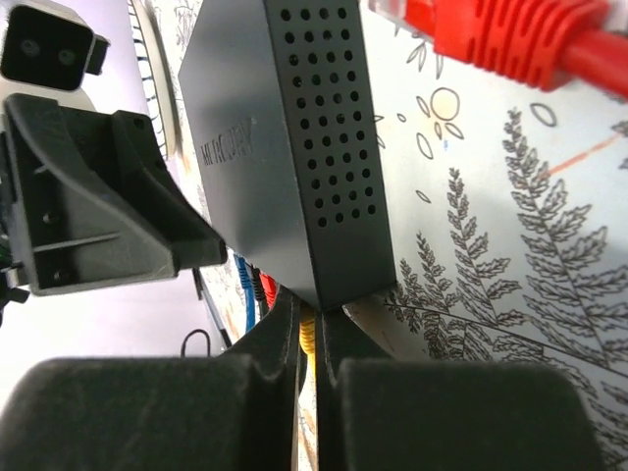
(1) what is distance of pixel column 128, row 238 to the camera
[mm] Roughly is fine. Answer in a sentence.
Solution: The camera sees pixel column 128, row 238 at a depth of 175 mm.
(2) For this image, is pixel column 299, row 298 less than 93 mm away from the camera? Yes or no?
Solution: No.
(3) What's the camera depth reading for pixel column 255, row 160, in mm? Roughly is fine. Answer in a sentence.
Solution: From the look of it, pixel column 255, row 160 is 123 mm from the camera.
